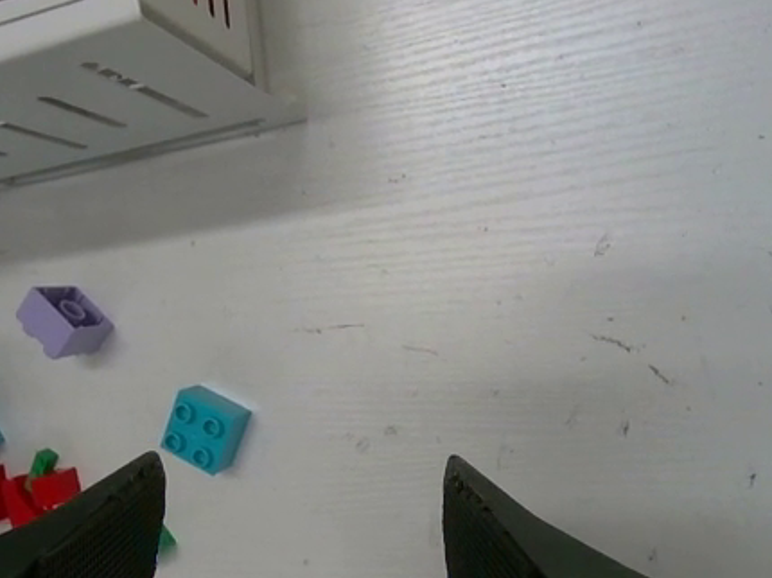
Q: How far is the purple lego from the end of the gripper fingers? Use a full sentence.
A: The distance separating the purple lego from the fingertips is 23.0 cm.
